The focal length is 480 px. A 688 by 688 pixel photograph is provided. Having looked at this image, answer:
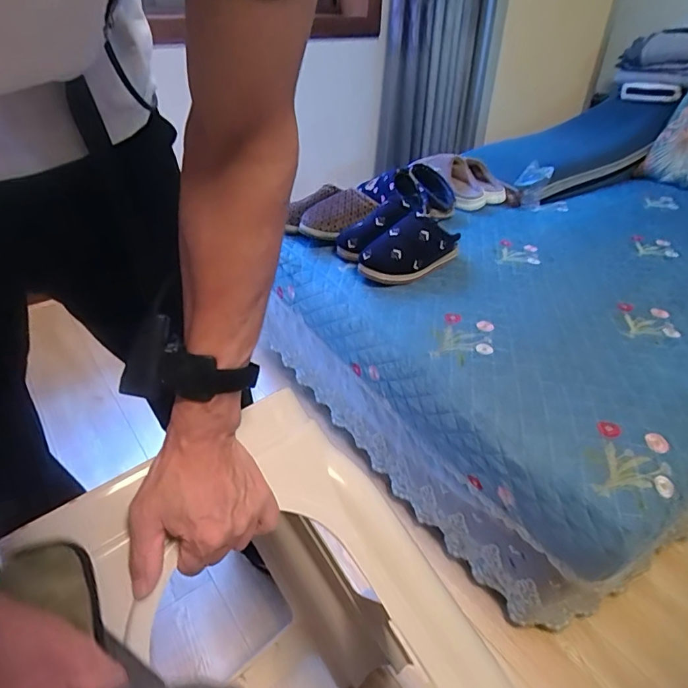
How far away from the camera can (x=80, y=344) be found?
1457 millimetres

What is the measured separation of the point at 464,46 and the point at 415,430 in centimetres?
190.6

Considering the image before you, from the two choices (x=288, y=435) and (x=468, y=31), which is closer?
(x=288, y=435)

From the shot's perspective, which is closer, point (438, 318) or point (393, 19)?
point (438, 318)

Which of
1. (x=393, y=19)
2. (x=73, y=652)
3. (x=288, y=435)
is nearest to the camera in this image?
(x=73, y=652)

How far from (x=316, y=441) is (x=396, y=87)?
2.008 meters

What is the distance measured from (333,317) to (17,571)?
72.5cm

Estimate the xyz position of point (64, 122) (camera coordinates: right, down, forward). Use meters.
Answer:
(-0.220, -0.175, 0.379)

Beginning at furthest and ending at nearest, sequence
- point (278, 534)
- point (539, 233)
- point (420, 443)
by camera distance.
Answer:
point (539, 233) → point (420, 443) → point (278, 534)

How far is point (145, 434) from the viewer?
119.5 centimetres

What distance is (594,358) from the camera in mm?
841

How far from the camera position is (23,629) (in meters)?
0.297

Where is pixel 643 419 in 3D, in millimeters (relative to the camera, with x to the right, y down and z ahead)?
(444, 112, 712)

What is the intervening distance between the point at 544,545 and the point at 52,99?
78.4 centimetres

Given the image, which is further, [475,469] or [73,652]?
[475,469]

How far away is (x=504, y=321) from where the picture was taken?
89.8 centimetres

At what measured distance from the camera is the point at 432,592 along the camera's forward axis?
0.474 m

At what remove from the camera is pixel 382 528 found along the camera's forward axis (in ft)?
1.544

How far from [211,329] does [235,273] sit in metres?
0.048

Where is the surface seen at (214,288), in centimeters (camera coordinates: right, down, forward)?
(-9.5, -4.1, 35.3)

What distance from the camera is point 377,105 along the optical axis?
84.42 inches

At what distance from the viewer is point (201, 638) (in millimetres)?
822

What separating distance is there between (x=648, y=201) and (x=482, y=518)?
1.342m
